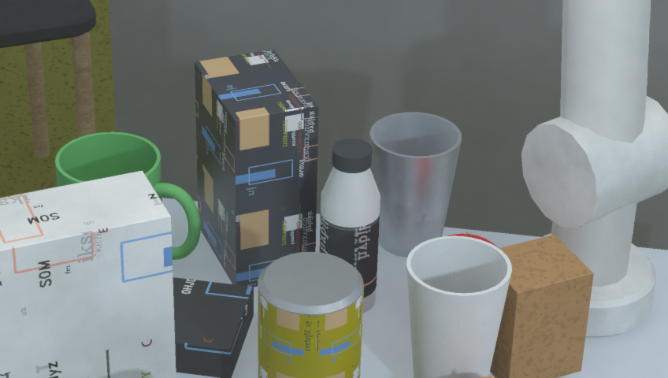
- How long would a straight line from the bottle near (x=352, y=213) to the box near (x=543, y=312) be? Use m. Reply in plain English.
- The 3D distance between the bottle near (x=352, y=213) and the box near (x=543, y=312) comes to 0.16 metres.
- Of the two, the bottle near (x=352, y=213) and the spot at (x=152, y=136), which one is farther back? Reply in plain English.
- Depth comparison of the bottle near (x=352, y=213) and the spot at (x=152, y=136): the farther is the spot at (x=152, y=136).
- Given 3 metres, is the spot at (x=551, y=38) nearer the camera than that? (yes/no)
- Yes.
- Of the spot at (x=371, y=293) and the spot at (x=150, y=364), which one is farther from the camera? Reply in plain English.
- Out of the spot at (x=150, y=364) and the spot at (x=371, y=293), the one further from the camera is the spot at (x=371, y=293).
